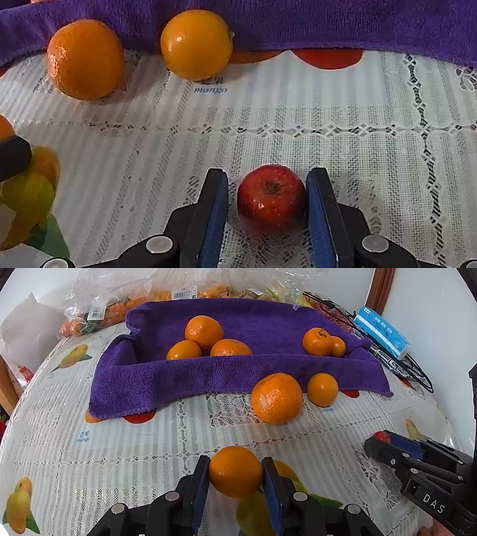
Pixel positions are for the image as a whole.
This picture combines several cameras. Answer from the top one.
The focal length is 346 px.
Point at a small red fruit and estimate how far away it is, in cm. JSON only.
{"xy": [271, 199], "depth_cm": 10.6}
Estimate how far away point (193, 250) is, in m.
0.073
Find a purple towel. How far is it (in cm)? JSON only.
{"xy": [316, 2], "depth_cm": 15.9}
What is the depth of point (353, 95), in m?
0.153
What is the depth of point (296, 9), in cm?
16.2
